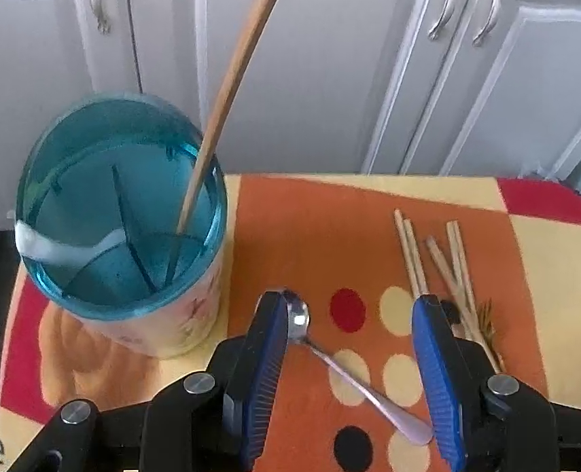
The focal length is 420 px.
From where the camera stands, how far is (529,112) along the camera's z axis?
2.127ft

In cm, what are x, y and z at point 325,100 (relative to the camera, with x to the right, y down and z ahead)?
(5.1, -20.6, 61.3)

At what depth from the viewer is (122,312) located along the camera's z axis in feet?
0.614

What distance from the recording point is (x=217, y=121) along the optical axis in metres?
0.205

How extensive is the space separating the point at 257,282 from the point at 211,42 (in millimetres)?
352

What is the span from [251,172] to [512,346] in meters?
0.544

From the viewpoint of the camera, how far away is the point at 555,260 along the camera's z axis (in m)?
0.355

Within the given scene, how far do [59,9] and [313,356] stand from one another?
1.678ft

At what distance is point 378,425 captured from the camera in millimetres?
272

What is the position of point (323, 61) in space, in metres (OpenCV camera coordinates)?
(0.042, -0.244, 0.551)

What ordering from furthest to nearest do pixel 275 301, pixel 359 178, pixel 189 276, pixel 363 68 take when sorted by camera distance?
pixel 363 68, pixel 359 178, pixel 189 276, pixel 275 301

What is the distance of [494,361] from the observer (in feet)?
0.972

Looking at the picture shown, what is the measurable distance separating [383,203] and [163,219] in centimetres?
21.0

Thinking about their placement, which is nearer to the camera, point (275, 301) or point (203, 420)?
point (203, 420)

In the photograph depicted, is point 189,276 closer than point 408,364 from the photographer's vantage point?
Yes

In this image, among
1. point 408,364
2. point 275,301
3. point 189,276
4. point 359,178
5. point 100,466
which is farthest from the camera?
point 359,178

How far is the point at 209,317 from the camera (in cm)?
27.2

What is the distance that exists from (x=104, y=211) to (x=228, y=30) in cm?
36.4

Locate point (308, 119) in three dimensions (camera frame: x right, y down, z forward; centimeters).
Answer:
(2.7, -18.3, 64.4)

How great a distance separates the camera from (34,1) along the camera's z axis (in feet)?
1.339

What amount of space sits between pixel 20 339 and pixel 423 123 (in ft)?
2.133

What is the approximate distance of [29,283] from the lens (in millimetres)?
306

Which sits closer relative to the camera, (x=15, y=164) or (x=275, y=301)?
(x=275, y=301)
